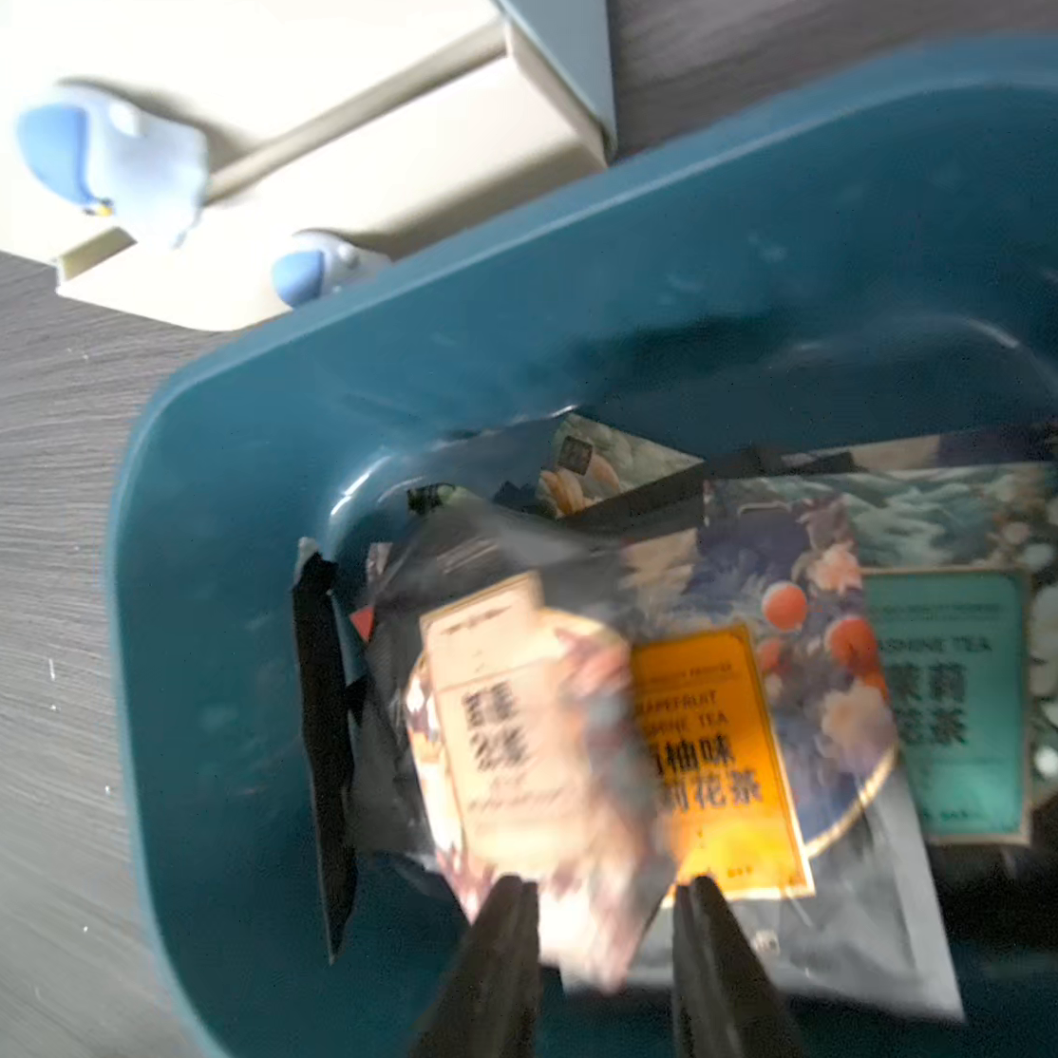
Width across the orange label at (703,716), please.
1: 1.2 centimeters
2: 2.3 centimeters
2
